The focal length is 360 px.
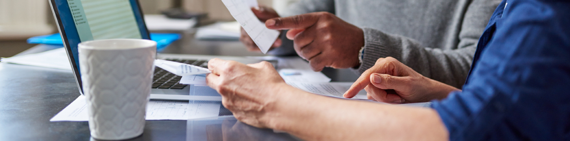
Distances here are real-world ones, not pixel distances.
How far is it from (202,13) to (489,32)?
2.06m

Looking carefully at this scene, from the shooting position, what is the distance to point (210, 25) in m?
1.93

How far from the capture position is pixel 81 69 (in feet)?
1.22

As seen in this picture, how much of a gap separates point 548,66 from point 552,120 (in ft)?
0.16

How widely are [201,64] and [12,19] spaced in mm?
1794

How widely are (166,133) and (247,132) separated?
0.32 ft

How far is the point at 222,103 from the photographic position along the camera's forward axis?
1.63 feet

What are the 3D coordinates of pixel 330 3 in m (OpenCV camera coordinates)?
(0.19, -0.29, 1.55)

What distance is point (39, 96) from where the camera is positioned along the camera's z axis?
591 mm

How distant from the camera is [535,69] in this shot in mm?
277

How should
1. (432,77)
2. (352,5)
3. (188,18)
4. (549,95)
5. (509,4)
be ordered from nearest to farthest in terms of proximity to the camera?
(549,95), (509,4), (432,77), (352,5), (188,18)

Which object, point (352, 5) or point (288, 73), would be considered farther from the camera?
point (352, 5)

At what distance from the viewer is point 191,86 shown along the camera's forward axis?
49cm

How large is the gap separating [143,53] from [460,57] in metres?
0.78

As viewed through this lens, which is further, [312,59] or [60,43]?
[60,43]

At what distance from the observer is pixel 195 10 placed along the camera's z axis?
339 cm

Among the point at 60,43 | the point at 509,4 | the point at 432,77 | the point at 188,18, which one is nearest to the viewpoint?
the point at 509,4

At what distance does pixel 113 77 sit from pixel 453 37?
1034 mm

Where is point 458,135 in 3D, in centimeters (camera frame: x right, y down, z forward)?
(14, 5, 29)

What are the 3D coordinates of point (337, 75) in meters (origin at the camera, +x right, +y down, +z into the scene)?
(0.13, 0.01, 0.88)

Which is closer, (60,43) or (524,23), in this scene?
(524,23)

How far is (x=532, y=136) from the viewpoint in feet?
0.96

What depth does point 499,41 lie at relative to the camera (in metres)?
0.31
